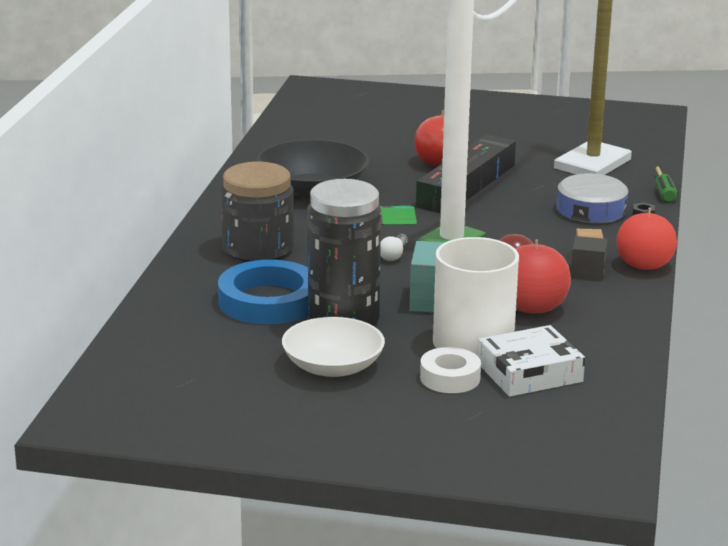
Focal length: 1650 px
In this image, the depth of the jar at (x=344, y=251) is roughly 1.68 meters.
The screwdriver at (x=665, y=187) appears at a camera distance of 2.05 meters.
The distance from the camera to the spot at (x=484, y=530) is 3.02 meters.
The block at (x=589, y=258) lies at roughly 1.85 meters from the camera.
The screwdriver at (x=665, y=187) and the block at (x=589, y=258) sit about 0.25 meters from each other.
